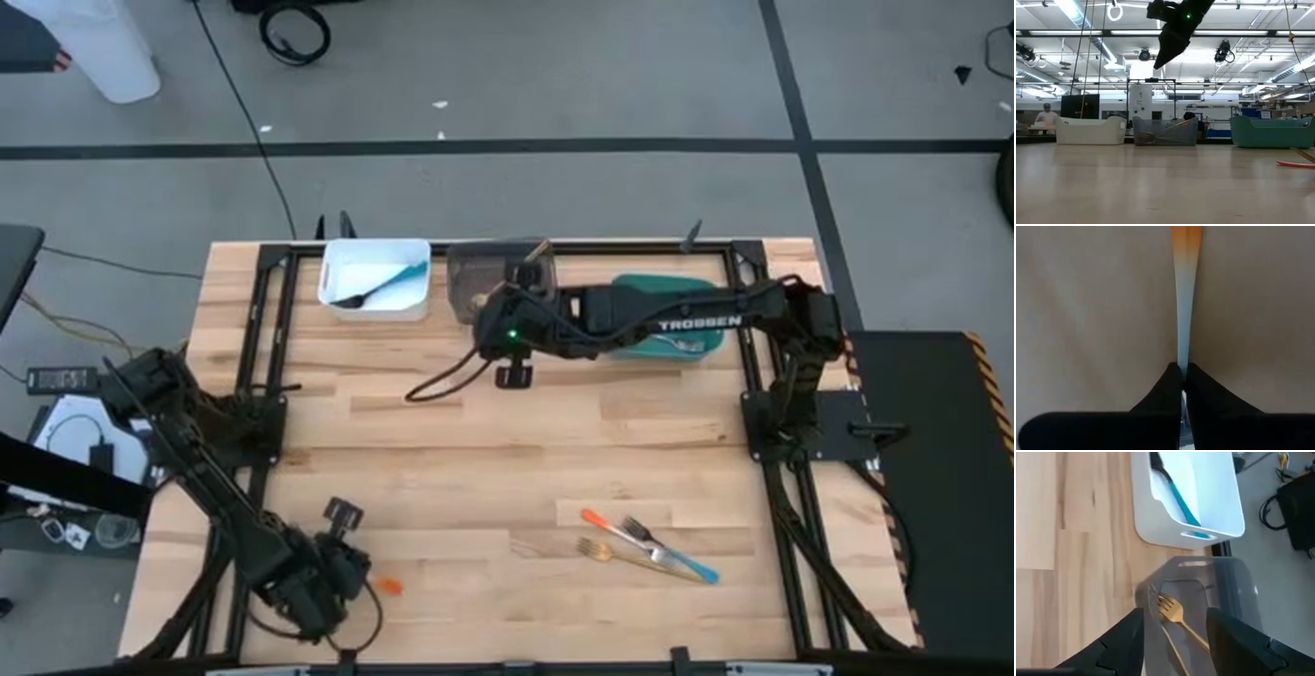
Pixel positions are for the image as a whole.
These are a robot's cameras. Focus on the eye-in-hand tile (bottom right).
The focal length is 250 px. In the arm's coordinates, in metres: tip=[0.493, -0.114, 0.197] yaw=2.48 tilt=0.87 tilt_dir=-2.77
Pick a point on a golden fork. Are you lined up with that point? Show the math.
Golden fork: at (1173, 615)
Spot straight below the gripper: (1069, 646)
Offset right in the image ≈ 0.109 m
Offset up in the image ≈ 0.039 m
Image right, in the arm's axes = (cos(yaw), sin(yaw)) = (cos(2.48), sin(2.48)) = (-0.789, 0.614)
Image up, in the arm's axes = (-sin(yaw), cos(yaw)) = (-0.614, -0.789)
Move = offset right · image right + offset up · image up = 0.109 · (-0.789, 0.614) + 0.039 · (-0.614, -0.789) = (-0.110, 0.036) m
Target = tip + move = (0.493, -0.114) + (-0.110, 0.036) = (0.383, -0.078) m
Distance to move = √((-0.110)² + 0.036²) = 0.116 m
Lined up (within 0.02 m)? 0.116 ≥ 0.02, so no
